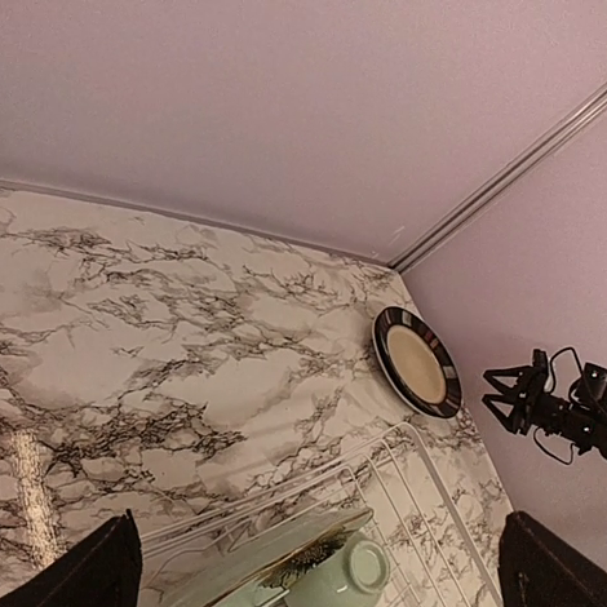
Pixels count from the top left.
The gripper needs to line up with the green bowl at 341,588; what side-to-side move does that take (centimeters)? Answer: 2.2 cm right
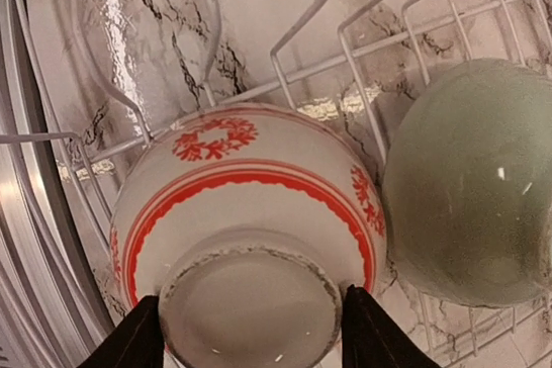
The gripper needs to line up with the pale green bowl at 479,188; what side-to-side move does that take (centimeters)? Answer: 7.6 cm right
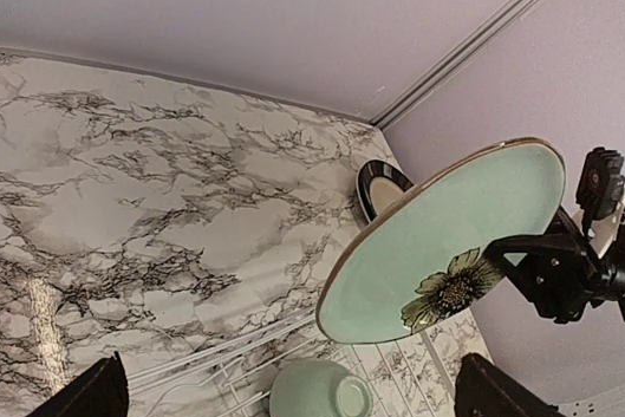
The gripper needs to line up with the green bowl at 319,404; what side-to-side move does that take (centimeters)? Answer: 3.0 cm right
